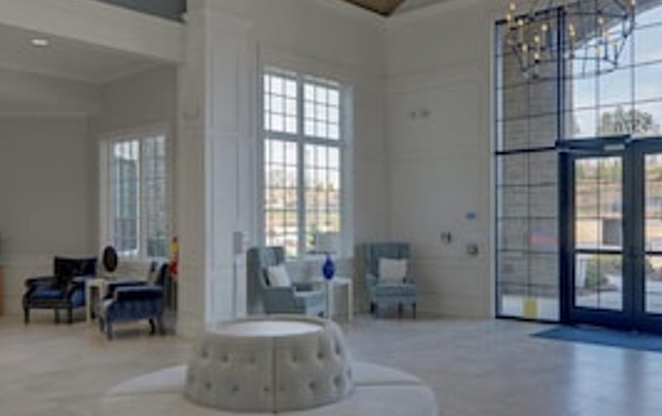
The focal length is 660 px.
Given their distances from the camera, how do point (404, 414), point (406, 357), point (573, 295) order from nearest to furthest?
1. point (404, 414)
2. point (406, 357)
3. point (573, 295)

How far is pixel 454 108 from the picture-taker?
9471 mm

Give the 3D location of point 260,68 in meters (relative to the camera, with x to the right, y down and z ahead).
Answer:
(-0.90, -1.81, 8.52)

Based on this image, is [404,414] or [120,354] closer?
[404,414]

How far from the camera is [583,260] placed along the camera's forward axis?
8388mm

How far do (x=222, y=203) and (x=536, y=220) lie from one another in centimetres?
417

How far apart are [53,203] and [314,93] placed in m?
4.37

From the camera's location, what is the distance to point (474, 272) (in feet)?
30.3

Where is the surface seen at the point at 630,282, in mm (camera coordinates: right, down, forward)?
(3651, 896, 7878)

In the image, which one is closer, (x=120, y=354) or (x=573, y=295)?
(x=120, y=354)

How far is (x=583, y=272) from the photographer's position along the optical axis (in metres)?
8.38

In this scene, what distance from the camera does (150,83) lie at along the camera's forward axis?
8859 mm

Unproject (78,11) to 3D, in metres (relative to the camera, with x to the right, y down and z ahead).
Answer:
(-2.63, -2.07, 6.98)

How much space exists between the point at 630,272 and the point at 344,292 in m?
3.83

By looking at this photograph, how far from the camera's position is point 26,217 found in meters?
10.3

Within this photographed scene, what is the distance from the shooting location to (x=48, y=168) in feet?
33.7

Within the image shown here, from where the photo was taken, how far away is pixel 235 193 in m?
8.00

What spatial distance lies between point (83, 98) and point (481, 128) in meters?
5.76

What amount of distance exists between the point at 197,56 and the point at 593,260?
551cm

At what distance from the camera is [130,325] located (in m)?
8.71

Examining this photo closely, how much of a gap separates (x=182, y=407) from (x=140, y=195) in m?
6.35

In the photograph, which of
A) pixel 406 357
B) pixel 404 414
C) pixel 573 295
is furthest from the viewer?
pixel 573 295
